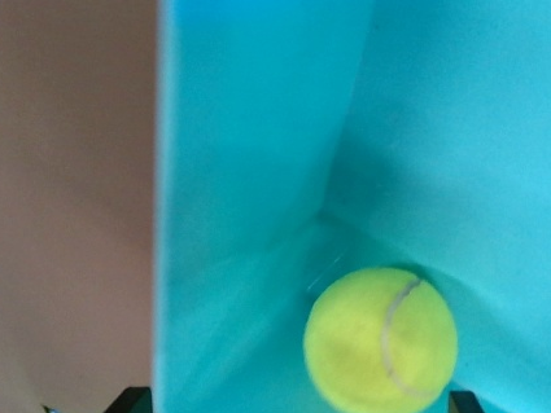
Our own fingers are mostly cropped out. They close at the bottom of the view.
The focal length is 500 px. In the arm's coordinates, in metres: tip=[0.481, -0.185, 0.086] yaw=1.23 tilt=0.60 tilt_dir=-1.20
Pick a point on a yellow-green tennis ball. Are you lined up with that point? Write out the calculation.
Yellow-green tennis ball: pixel (381, 339)
Going straight down, the gripper lands at: (360, 322)
Offset right in the picture ≈ 0.009 m
Offset up in the picture ≈ -0.005 m
Picture right, in the arm's axes = (cos(yaw), sin(yaw)) = (cos(1.23), sin(1.23)) = (0.334, 0.942)
Picture up, in the arm's axes = (-sin(yaw), cos(yaw)) = (-0.942, 0.334)
Move = offset right * picture right + offset up * picture up = 0.009 * (0.334, 0.942) + (-0.005) * (-0.942, 0.334) = (0.008, 0.007) m
Goal = tip + move = (0.481, -0.185) + (0.008, 0.007) = (0.489, -0.178) m
Distance to move = sqrt(0.008^2 + 0.007^2) = 0.011 m
Lined up (within 0.02 m)? 0.011 < 0.02, so yes
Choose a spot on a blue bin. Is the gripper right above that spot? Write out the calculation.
Blue bin: pixel (494, 100)
Going straight down, the gripper lands at: (360, 322)
Offset right in the picture ≈ 0.032 m
Offset up in the picture ≈ 0.083 m
Picture right, in the arm's axes = (cos(yaw), sin(yaw)) = (cos(1.23), sin(1.23)) = (0.334, 0.942)
Picture up, in the arm's axes = (-sin(yaw), cos(yaw)) = (-0.942, 0.334)
Move = offset right * picture right + offset up * picture up = 0.032 * (0.334, 0.942) + 0.083 * (-0.942, 0.334) = (-0.067, 0.058) m
Goal = tip + move = (0.481, -0.185) + (-0.067, 0.058) = (0.414, -0.127) m
Distance to move = sqrt((-0.067)^2 + 0.058^2) = 0.089 m
Lined up (within 0.02 m)? 0.089 >= 0.02, so no
